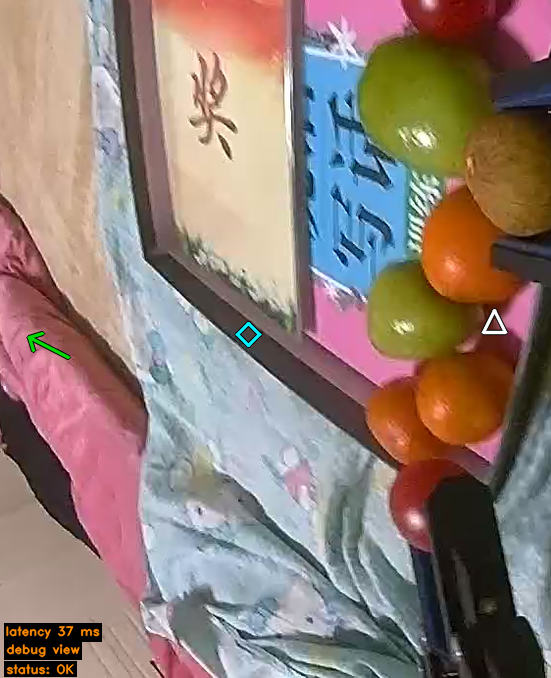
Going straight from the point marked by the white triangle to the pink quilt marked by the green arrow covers 78.7 cm.
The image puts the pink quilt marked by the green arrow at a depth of 86.4 cm.
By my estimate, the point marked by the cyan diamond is 36.0 cm from the camera.
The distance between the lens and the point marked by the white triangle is 22.0 cm.
